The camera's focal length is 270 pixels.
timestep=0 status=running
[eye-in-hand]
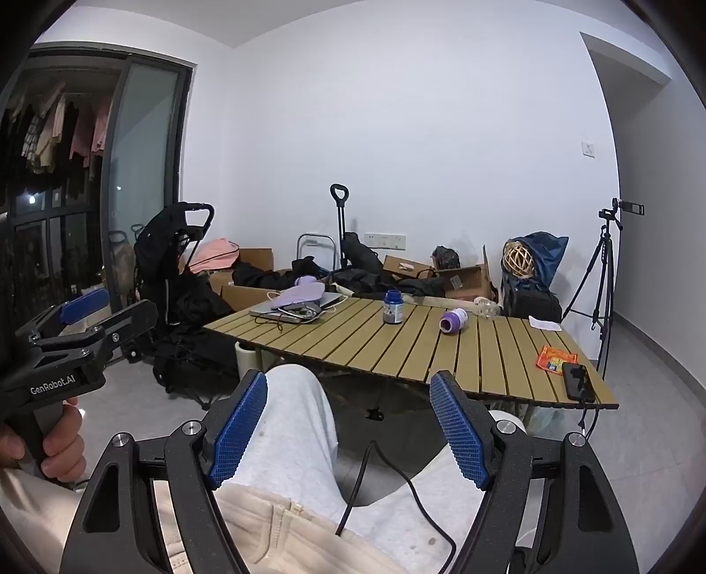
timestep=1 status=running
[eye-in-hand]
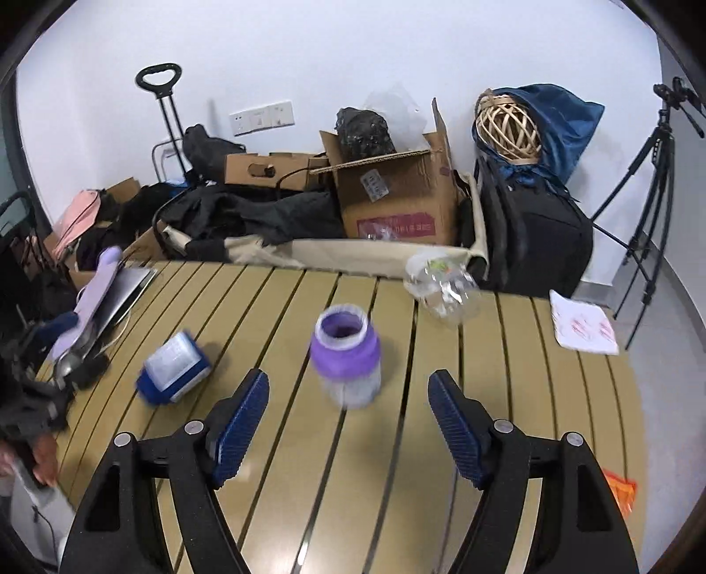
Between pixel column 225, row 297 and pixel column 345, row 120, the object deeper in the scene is pixel column 345, row 120.
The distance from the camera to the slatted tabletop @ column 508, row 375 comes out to 26.5 cm.
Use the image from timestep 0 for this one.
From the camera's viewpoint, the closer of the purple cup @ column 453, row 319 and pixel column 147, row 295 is the purple cup @ column 453, row 319.
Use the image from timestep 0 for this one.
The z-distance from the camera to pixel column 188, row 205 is 107.4 cm.
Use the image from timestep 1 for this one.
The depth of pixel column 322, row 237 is 44.3 cm.
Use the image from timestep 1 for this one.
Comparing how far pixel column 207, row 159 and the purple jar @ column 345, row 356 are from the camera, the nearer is the purple jar @ column 345, row 356.
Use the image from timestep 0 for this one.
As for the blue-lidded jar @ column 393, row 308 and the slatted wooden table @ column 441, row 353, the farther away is the blue-lidded jar.
